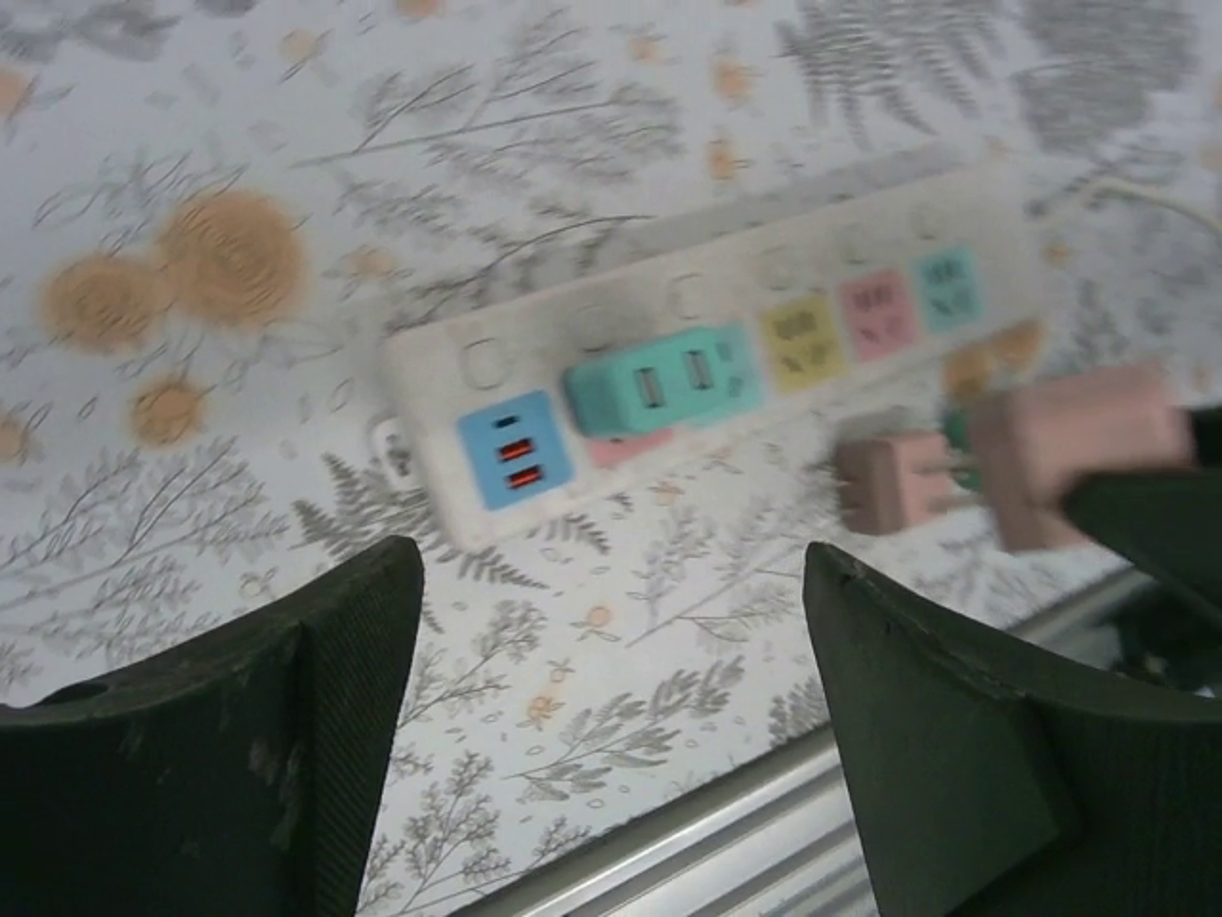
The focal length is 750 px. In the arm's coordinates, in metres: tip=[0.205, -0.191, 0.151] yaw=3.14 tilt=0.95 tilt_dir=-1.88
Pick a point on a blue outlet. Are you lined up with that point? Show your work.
Blue outlet: at (510, 438)
Going straight down, the gripper lands at: (482, 521)
Gap right in the picture ≈ 0.009 m
Gap up in the picture ≈ 0.028 m
Picture right, in the arm's axes = (cos(yaw), sin(yaw)) = (cos(3.14), sin(3.14)) = (-1.000, 0.002)
Picture up, in the arm's axes = (-sin(yaw), cos(yaw)) = (-0.002, -1.000)
Move = gap right * picture right + gap up * picture up = 0.009 * (-1.000, 0.002) + 0.028 * (-0.002, -1.000) = (-0.009, -0.028) m
New position = tip + move = (0.205, -0.191) + (-0.009, -0.028) = (0.196, -0.219) m
Distance to move = sqrt((-0.009)^2 + (-0.028)^2) = 0.029 m
Lined up (within 0.02 m)? 0.029 >= 0.02, so no
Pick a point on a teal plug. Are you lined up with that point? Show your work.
Teal plug: at (652, 386)
Going straight down, the gripper lands at: (482, 521)
Gap right in the picture ≈ 0.041 m
Gap up in the picture ≈ 0.042 m
Picture right, in the arm's axes = (cos(yaw), sin(yaw)) = (cos(3.14), sin(3.14)) = (-1.000, 0.002)
Picture up, in the arm's axes = (-sin(yaw), cos(yaw)) = (-0.002, -1.000)
Move = gap right * picture right + gap up * picture up = 0.041 * (-1.000, 0.002) + 0.042 * (-0.002, -1.000) = (-0.041, -0.042) m
New position = tip + move = (0.205, -0.191) + (-0.041, -0.042) = (0.164, -0.233) m
Distance to move = sqrt((-0.041)^2 + (-0.042)^2) = 0.059 m
Lined up (within 0.02 m)? 0.059 >= 0.02, so no
